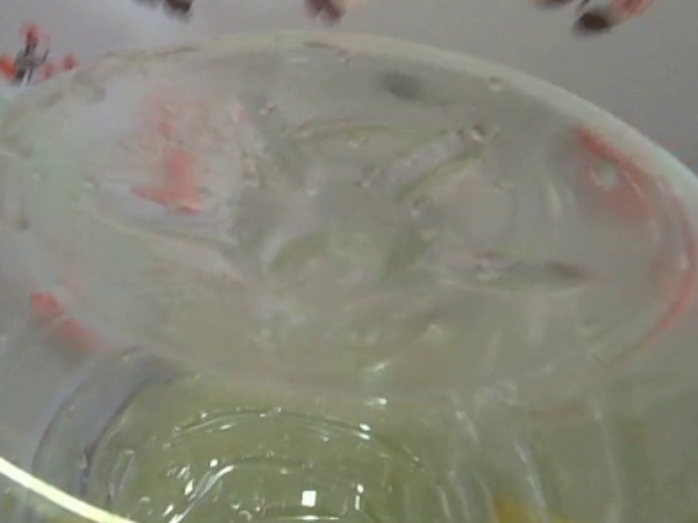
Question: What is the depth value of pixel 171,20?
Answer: 60.9 cm

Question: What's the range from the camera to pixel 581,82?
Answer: 52.1 cm

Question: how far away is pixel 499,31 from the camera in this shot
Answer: 51.3 cm

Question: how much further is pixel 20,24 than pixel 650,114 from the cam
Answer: 15.8 cm

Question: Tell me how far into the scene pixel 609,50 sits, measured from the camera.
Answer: 49.5 cm

